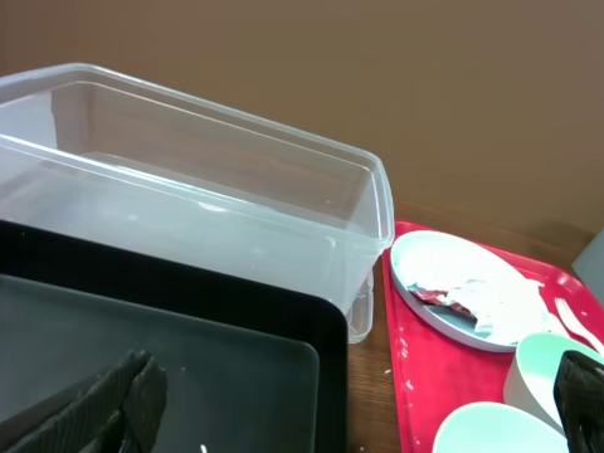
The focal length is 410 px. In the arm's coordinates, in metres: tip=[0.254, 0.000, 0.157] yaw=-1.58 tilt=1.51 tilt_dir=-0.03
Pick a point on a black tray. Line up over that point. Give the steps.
Black tray: at (83, 340)
Spot straight below the gripper: below the picture
Gap right in the picture ~ -0.130 m
Gap up in the picture ~ 0.121 m
Picture right, in the arm's axes = (cos(yaw), sin(yaw)) = (cos(-1.58), sin(-1.58)) = (-0.009, -1.000)
Picture up, in the arm's axes = (-sin(yaw), cos(yaw)) = (1.000, -0.009)
Move = gap right * picture right + gap up * picture up = -0.130 * (-0.009, -1.000) + 0.121 * (1.000, -0.009) = (0.122, 0.129) m
New position = tip + move = (0.254, 0.000) + (0.122, 0.129) = (0.376, 0.129) m
Distance to move = sqrt(0.122**2 + 0.129**2) = 0.178 m
Lined up already (within 0.02 m)? 0.178 >= 0.02, so no
